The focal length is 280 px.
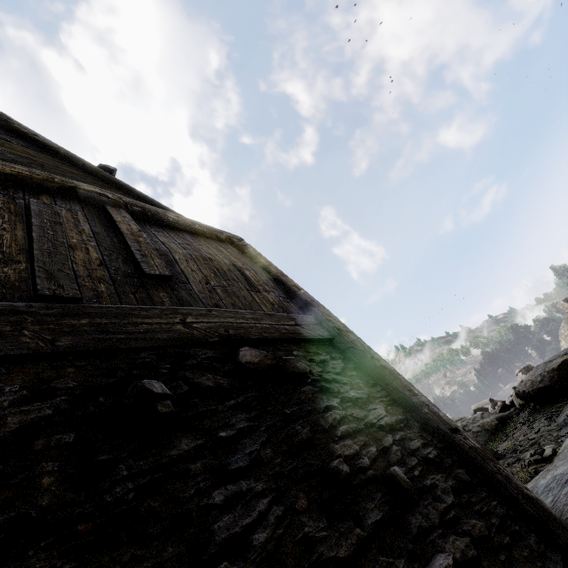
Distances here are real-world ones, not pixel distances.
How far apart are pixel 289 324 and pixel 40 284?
2117 millimetres

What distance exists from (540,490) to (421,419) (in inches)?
119

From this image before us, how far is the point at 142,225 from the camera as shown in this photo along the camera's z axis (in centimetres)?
363

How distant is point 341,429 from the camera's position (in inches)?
82.5

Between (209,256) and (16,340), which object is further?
(209,256)

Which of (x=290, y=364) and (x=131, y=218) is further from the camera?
(x=131, y=218)

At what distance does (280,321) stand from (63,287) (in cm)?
187

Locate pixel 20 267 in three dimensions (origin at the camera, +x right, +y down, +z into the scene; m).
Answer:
(-1.80, -0.11, 1.94)

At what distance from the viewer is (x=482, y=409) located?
2936cm

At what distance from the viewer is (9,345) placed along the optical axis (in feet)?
4.55

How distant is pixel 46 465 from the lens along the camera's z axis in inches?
43.3

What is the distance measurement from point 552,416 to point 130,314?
9544 mm

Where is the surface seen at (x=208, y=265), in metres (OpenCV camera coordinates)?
(-0.90, -0.22, 3.38)

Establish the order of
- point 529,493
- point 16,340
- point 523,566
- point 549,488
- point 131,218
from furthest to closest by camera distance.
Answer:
point 549,488, point 131,218, point 529,493, point 523,566, point 16,340

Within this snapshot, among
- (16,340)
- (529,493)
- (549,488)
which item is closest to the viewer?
(16,340)

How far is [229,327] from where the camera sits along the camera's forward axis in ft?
8.08

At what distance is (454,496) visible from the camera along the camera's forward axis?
2031mm

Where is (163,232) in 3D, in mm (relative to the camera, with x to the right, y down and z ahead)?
(-1600, -691, 3779)

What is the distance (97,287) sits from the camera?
6.98 ft

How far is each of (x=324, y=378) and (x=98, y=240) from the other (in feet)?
8.19

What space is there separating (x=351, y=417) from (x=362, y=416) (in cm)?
14

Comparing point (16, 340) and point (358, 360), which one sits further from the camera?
point (358, 360)

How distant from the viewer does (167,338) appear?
2002mm
